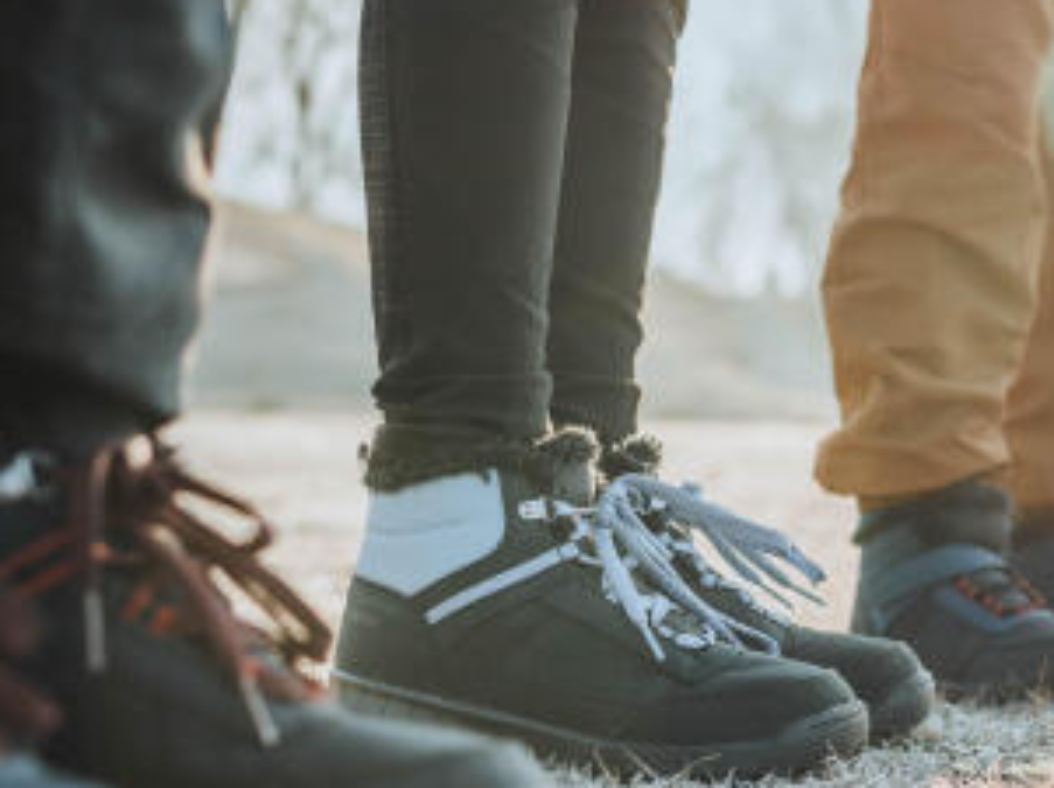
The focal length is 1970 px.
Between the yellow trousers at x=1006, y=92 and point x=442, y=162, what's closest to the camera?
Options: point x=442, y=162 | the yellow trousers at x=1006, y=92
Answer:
point x=442, y=162
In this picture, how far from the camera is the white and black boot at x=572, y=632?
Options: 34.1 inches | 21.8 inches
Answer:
34.1 inches
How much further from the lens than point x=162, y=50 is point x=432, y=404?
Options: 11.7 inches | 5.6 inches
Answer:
11.7 inches
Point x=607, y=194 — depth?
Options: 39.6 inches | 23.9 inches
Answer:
39.6 inches
